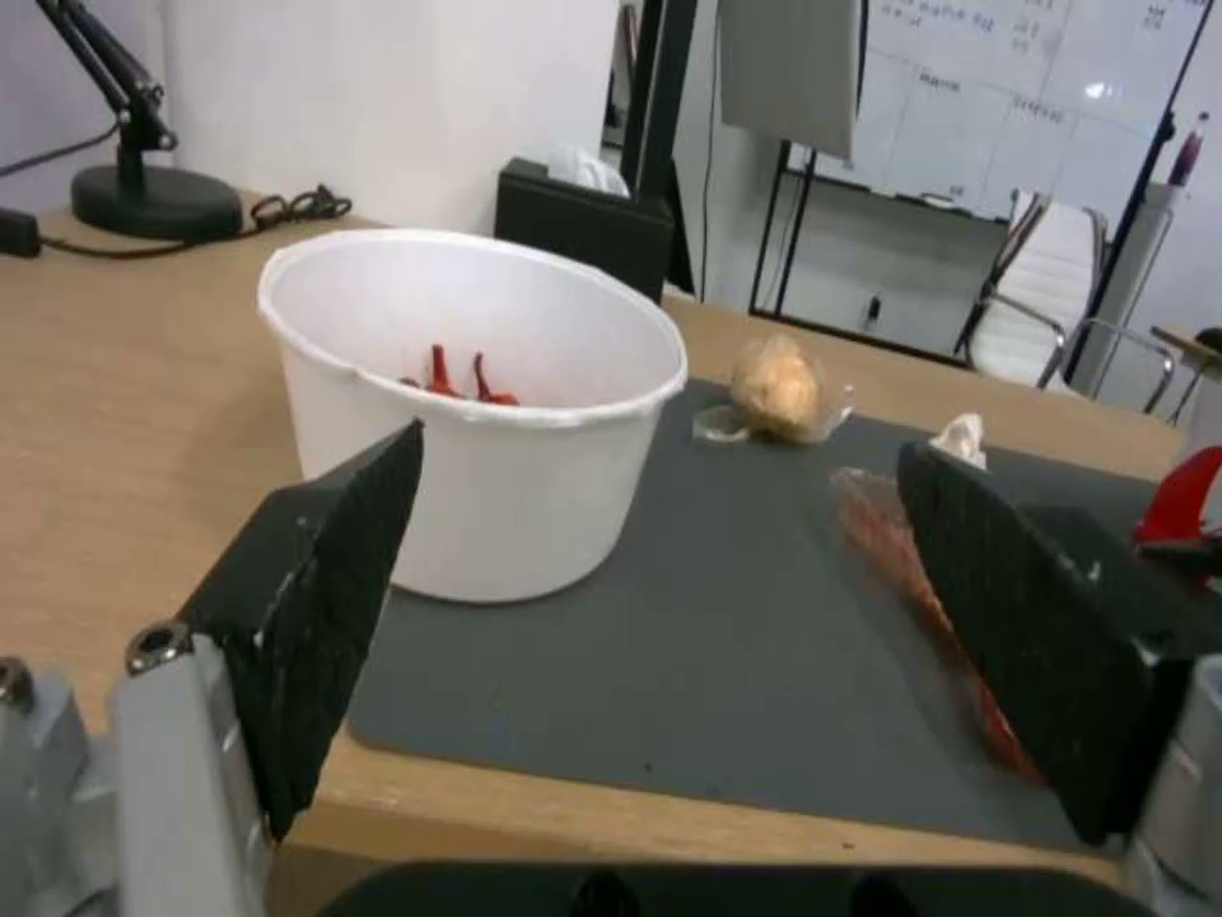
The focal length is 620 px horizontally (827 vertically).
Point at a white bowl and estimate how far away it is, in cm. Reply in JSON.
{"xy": [528, 488], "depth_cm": 27.5}
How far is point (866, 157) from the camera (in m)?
2.814
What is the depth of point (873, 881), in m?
0.051
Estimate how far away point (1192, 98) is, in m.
2.801
